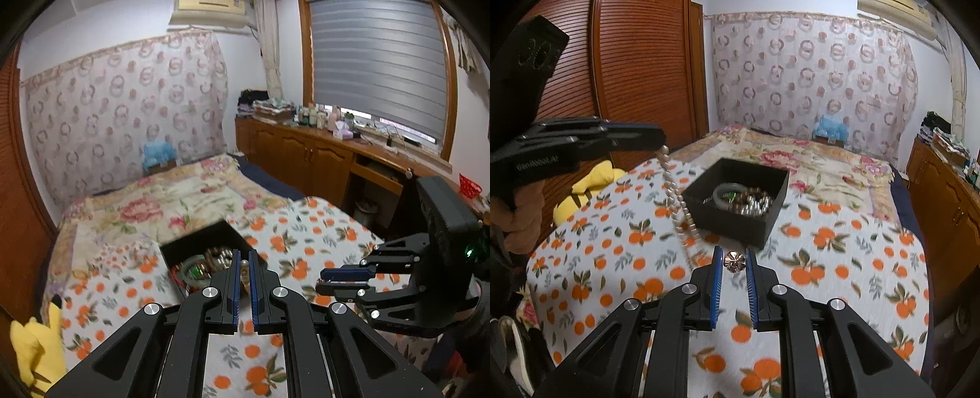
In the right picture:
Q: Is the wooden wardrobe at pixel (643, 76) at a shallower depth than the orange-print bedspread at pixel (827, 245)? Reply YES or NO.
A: NO
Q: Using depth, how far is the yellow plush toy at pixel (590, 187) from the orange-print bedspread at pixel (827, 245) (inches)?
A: My estimate is 30.7 in.
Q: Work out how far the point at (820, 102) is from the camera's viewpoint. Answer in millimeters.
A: Maybe 1592 mm.
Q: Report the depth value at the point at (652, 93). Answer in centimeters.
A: 90.1 cm from the camera.
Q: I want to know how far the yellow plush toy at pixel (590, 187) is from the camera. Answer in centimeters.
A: Its depth is about 58.1 cm.
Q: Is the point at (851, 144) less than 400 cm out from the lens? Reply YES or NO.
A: YES
